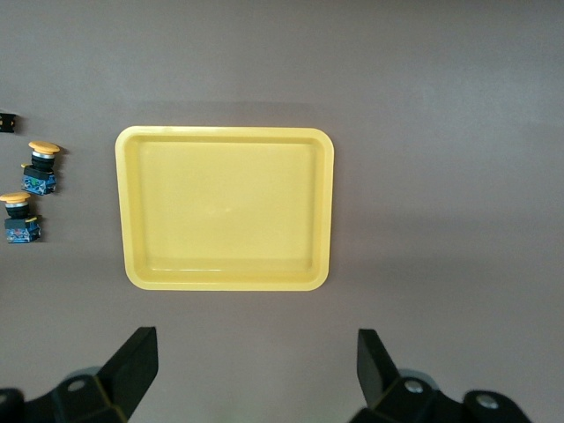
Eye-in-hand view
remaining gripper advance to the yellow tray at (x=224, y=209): 41 cm
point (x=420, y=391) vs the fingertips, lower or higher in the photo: Lower
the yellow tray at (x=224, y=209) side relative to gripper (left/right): Left
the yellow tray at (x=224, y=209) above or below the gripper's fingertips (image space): Above
